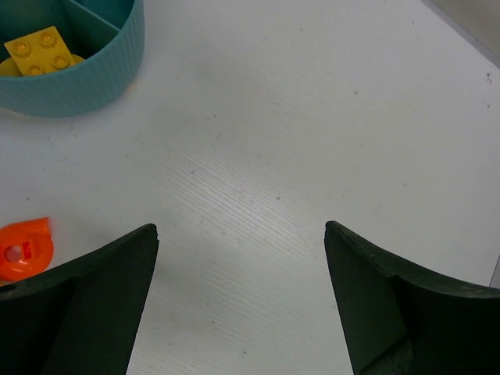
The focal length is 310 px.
Are the jaws located left of the round teal dish at (x=105, y=35) in this frame?
No
Is the gap between the gripper fingertips and the orange lego at (x=41, y=52) at most 8 centimeters, measured in a straight line?
No
gripper goes 30 centimeters forward, fingertips past the round teal dish at (x=105, y=35)?
Yes
